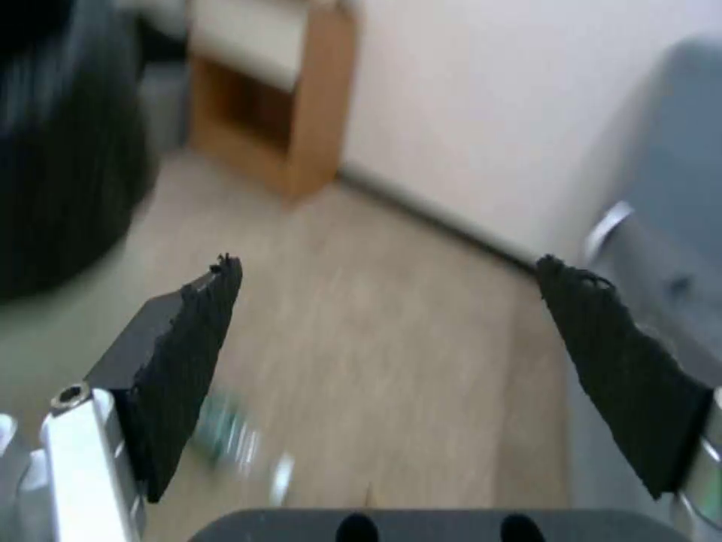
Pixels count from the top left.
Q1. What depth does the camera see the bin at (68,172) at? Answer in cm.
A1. about 27.3 cm

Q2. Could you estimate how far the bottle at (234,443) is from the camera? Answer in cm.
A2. about 49.5 cm

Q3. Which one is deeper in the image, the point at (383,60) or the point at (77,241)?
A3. the point at (383,60)

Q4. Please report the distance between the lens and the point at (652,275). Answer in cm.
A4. about 53.2 cm

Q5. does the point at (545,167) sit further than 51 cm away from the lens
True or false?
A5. true

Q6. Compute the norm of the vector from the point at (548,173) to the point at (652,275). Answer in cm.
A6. about 61.4 cm

